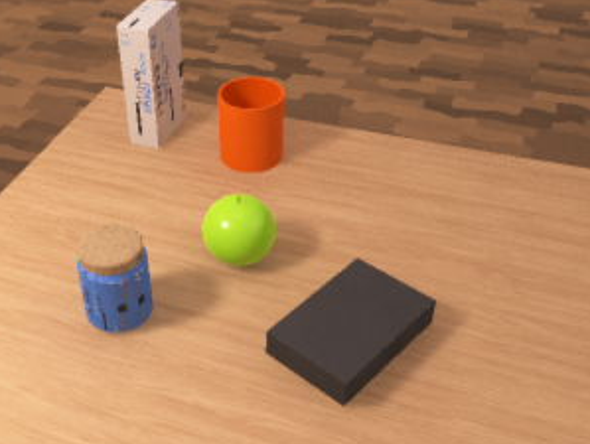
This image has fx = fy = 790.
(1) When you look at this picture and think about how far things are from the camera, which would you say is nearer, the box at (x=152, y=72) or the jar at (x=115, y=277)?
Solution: The jar
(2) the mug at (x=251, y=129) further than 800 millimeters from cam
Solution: Yes
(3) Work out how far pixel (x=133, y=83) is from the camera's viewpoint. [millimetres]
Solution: Roughly 1017 millimeters
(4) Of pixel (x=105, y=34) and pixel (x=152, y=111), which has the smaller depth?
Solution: Pixel (x=152, y=111)
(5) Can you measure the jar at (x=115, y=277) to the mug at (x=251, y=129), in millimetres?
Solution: Roughly 315 millimeters
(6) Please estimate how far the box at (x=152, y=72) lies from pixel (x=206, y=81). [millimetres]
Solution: Roughly 1560 millimeters
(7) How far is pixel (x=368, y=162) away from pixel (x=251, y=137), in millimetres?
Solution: Roughly 163 millimeters
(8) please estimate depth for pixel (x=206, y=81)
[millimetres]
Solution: Roughly 2534 millimeters
